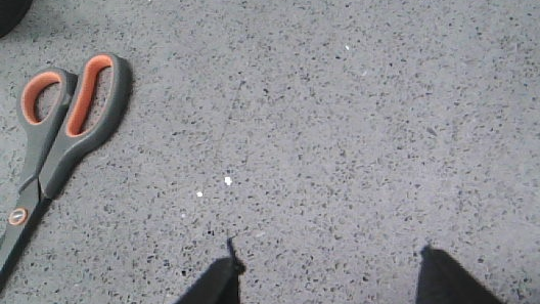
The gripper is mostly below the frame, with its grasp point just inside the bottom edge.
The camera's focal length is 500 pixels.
Could you work out how far sideways the hand needs to shift to line up with the scissors (mm)? Format: JSON Use signs: + is left.
=> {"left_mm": 165}
I'd like the distance from the camera to the scissors. Measure in mm. Format: JSON
=> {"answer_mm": 312}
